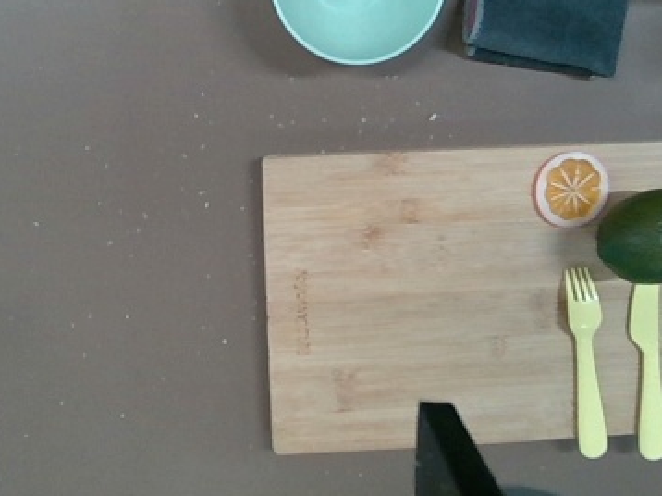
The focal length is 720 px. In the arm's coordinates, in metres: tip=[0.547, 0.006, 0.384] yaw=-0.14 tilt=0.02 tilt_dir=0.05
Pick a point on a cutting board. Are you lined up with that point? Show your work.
Cutting board: at (413, 265)
Where the gripper would land: (232, 179)
Error right in the picture ≈ 0.137 m
Error up in the picture ≈ -0.067 m
Picture right, in the arm's axes = (cos(yaw), sin(yaw)) = (cos(-0.14), sin(-0.14)) = (0.990, -0.140)
Picture up, in the arm's axes = (-sin(yaw), cos(yaw)) = (0.140, 0.990)
Move = error right * picture right + error up * picture up = 0.137 * (0.990, -0.140) + (-0.067) * (0.140, 0.990) = (0.126, -0.086) m
Target = tip + move = (0.547, 0.006) + (0.126, -0.086) = (0.673, -0.080) m
Distance to move = sqrt(0.126^2 + (-0.086)^2) = 0.153 m
Lined up (within 0.02 m)? 0.153 >= 0.02, so no
